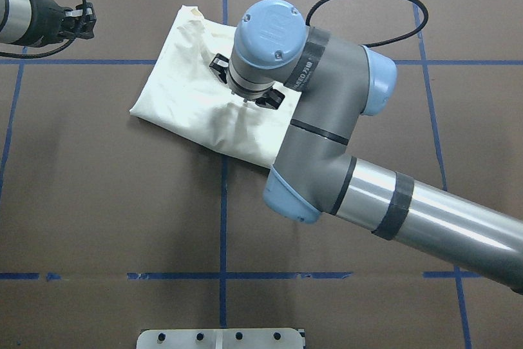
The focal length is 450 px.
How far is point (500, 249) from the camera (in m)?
0.480
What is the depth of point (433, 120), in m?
0.859
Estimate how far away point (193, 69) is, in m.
0.868
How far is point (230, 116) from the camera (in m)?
0.827
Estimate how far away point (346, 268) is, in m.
0.762
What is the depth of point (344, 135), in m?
0.514
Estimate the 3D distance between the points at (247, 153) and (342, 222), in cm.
20.5
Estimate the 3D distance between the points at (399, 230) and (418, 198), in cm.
4.3
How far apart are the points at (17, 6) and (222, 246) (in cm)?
48.8
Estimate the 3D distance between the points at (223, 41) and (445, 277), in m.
0.581
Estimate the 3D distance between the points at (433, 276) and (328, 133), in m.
0.417
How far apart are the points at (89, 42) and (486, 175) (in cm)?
80.0
